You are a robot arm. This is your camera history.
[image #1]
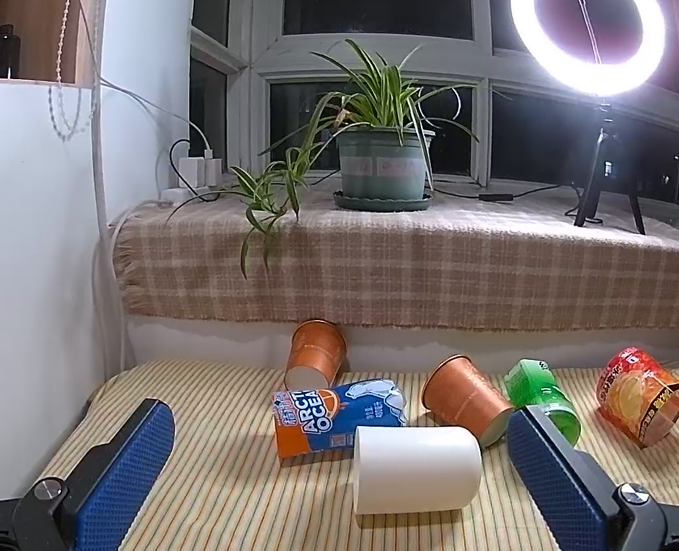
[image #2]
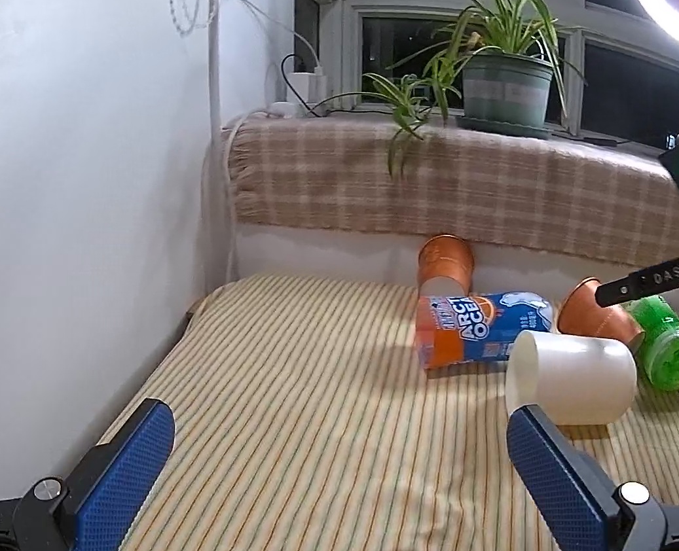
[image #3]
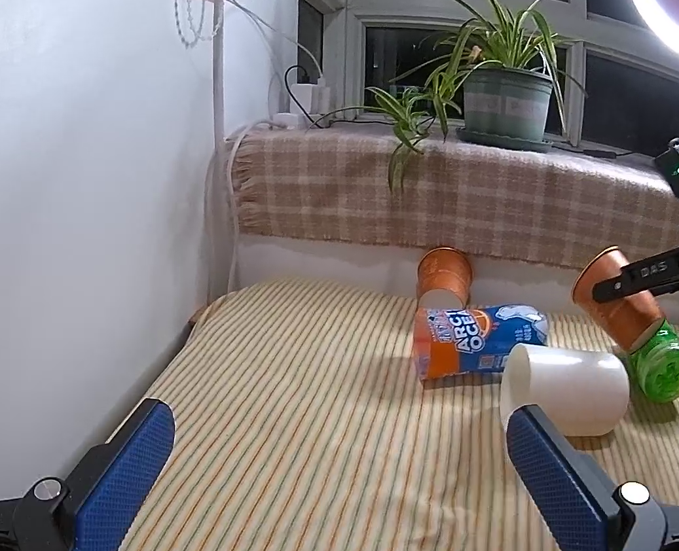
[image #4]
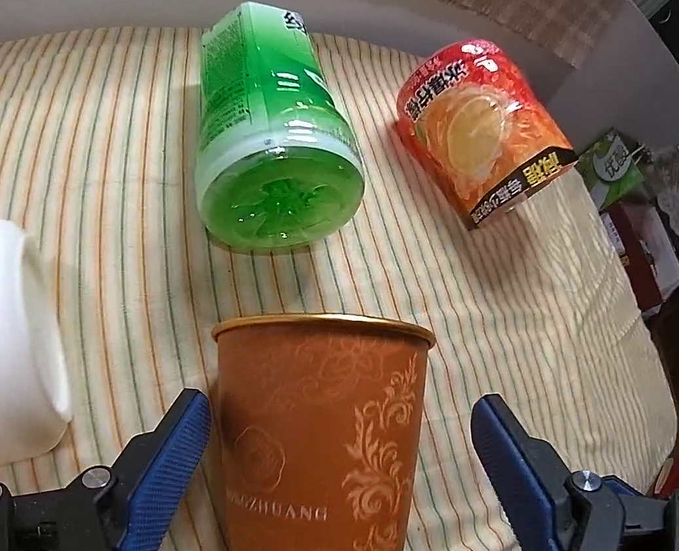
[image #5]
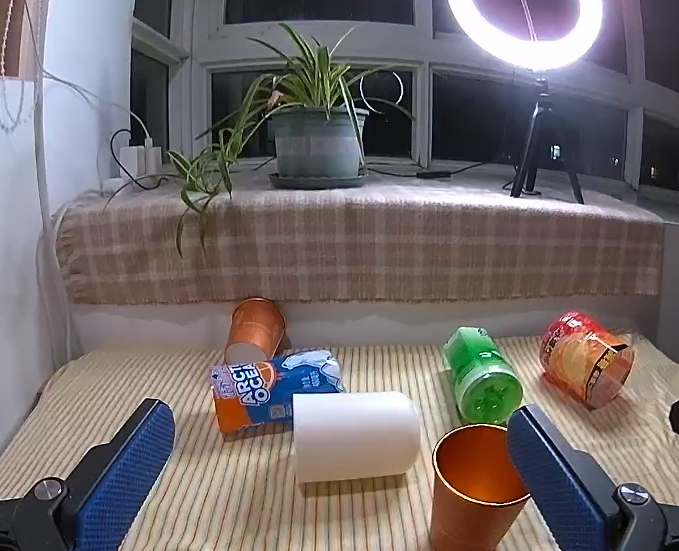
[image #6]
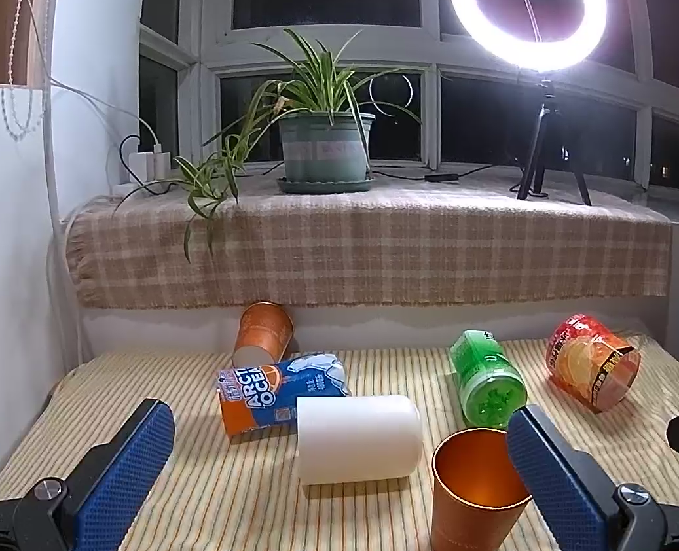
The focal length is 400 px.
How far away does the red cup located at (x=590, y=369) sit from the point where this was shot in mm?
Close to 359mm.
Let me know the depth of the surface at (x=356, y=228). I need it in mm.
About 485mm.
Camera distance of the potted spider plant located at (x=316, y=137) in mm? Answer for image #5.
537mm.
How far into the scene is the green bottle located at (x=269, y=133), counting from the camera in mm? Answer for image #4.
That's 124mm.
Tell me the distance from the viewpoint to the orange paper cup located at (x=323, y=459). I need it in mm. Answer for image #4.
Depth: 91mm.
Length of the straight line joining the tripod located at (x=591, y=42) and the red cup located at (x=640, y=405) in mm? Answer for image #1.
518mm
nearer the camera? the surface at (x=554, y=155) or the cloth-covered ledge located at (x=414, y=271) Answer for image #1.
the cloth-covered ledge located at (x=414, y=271)
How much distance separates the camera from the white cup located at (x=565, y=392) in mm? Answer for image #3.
About 249mm.
